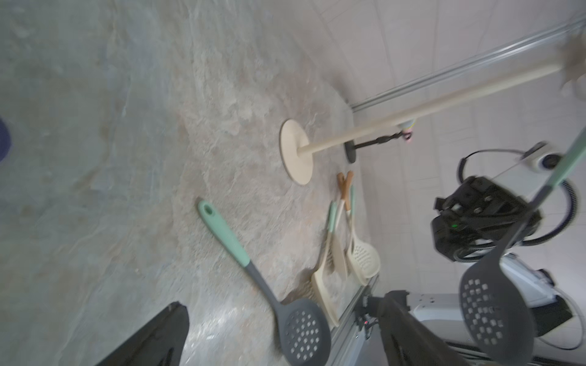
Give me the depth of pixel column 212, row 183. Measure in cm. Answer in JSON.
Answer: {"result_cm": 26.8}
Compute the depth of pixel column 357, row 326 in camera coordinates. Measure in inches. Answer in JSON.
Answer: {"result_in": 24.7}
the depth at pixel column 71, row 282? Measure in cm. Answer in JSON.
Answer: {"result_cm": 15.3}
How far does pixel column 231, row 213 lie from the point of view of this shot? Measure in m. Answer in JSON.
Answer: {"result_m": 0.289}
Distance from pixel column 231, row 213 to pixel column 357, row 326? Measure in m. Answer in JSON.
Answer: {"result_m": 0.578}
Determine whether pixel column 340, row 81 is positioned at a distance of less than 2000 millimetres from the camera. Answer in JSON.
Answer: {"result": true}
